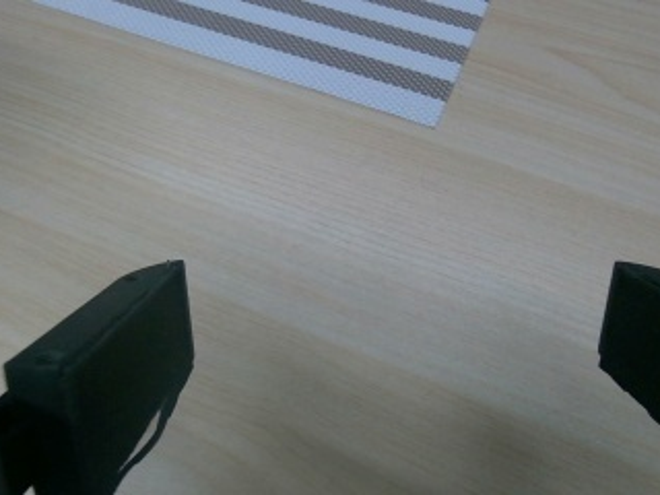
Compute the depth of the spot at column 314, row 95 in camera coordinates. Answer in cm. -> 17.1 centimetres.
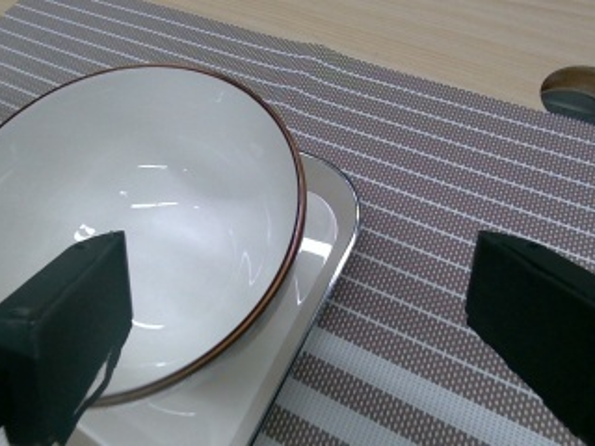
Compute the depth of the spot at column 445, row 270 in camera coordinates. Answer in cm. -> 17.9 centimetres.
